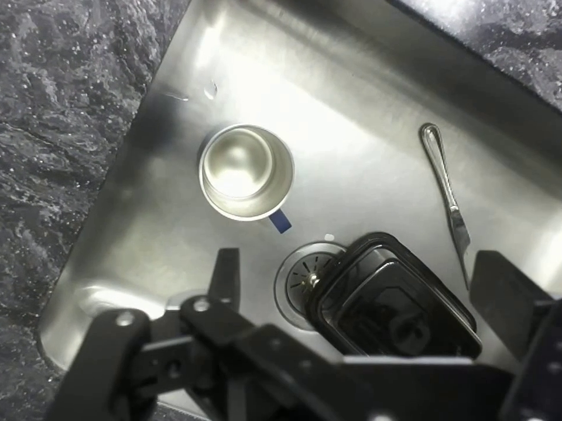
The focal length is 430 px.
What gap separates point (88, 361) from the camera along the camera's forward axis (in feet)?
0.30

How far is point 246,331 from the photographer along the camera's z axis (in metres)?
0.10

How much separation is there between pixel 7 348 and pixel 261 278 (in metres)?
0.26

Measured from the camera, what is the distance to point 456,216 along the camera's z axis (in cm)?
53.0

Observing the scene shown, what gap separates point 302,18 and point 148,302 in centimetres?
35.6

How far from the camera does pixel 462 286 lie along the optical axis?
0.56 meters

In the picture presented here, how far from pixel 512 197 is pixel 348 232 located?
0.701ft

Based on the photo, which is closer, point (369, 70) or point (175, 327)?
point (175, 327)

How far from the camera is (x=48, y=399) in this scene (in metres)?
0.35

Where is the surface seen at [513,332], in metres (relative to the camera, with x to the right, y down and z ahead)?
(0.073, 0.038, 0.134)

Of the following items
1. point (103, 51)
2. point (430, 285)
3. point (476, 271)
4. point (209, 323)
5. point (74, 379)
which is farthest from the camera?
point (430, 285)

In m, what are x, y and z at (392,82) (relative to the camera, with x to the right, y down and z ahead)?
(0.126, -0.144, 0.485)

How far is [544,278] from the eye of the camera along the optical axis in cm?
55.9

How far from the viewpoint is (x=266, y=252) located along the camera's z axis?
50.5 cm

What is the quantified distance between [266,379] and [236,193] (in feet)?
1.32

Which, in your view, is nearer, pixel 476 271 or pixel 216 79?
pixel 476 271

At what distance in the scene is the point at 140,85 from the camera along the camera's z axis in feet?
1.05

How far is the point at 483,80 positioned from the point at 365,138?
139 millimetres

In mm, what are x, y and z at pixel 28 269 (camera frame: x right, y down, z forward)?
(-195, 46, 332)

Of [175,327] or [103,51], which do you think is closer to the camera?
[175,327]

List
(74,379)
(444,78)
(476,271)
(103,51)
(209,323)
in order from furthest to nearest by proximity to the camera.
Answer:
(444,78)
(103,51)
(476,271)
(209,323)
(74,379)

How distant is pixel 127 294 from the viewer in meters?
0.48

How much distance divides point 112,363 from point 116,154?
0.27 meters
